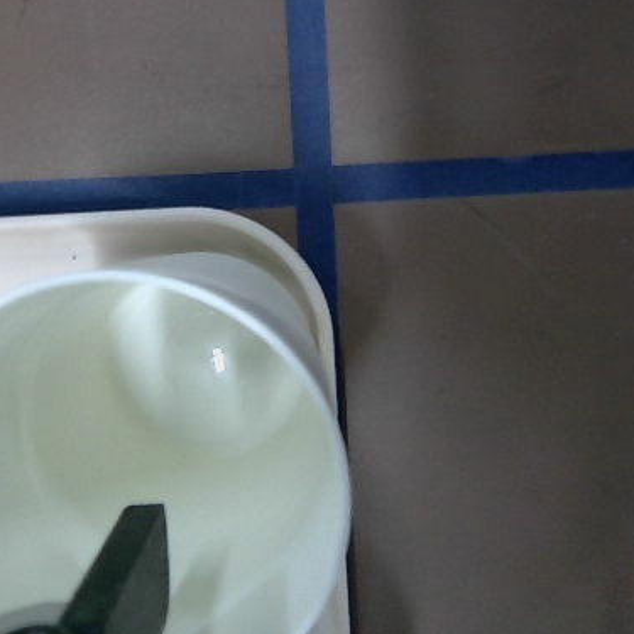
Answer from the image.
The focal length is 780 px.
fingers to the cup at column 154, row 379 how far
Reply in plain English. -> The Euclidean distance from the gripper fingertips to the cup at column 154, row 379 is 8.5cm.
